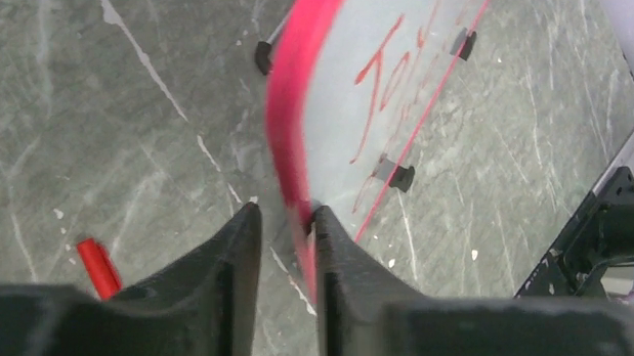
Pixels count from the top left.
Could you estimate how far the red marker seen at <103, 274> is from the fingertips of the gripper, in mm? about 177 mm
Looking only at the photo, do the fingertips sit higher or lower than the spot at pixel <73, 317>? higher
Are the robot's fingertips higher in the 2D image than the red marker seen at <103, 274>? yes
